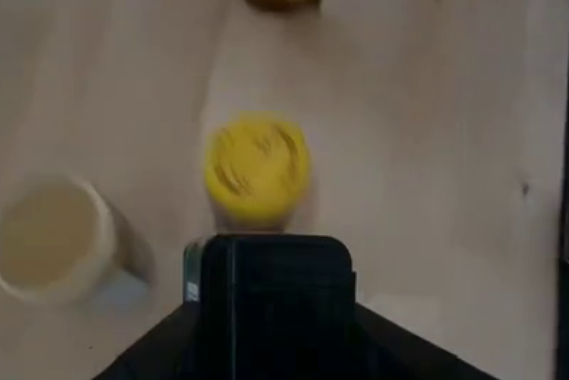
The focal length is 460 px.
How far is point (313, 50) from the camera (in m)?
0.327
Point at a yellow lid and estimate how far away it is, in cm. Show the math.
Pixel: (258, 153)
Edges: (257, 115), (257, 221)
Size in the image = 221 - 115 = 106 px
Physical size ≈ 4.7 cm
Depth = focal length · physical size / size in the image = 460 · 4.7 / 106 = 20.4 cm
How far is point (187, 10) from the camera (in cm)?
33.6
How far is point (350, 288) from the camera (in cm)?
9.3
